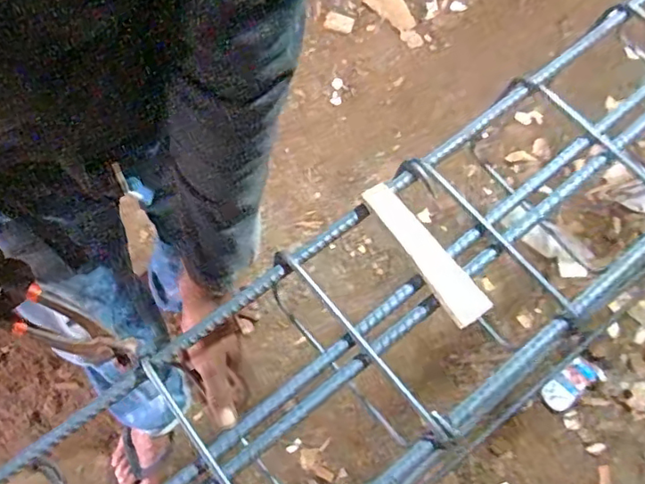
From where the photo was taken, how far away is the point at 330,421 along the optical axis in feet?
3.948

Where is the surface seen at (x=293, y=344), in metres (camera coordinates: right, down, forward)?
(-0.071, 0.218, 1.210)

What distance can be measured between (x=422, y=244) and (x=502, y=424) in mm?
884

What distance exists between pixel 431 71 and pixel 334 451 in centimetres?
97.9

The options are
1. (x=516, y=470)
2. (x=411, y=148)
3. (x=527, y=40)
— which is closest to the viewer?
(x=516, y=470)

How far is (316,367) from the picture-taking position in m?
0.481

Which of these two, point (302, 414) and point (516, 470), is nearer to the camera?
point (302, 414)

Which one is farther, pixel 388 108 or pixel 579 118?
pixel 388 108

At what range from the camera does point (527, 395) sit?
1.289m

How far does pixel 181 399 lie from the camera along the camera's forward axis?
1.078m

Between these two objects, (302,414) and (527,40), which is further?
(527,40)

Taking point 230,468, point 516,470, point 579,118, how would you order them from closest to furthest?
point 230,468 < point 579,118 < point 516,470

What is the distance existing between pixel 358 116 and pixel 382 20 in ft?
1.024

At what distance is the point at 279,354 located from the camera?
1210 mm

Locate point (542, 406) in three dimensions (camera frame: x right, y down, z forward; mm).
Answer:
(446, 343, 1289)

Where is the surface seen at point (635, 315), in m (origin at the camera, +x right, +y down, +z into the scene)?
(0.680, 0.162, 1.406)

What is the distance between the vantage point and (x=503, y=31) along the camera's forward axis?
166.1 cm

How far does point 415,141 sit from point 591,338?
22.86 inches

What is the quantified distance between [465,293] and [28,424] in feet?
3.207

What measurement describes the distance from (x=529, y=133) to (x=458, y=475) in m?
0.827

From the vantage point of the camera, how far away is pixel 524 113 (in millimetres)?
1501

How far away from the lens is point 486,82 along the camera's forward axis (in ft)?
5.187

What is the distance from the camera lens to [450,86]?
5.036 ft
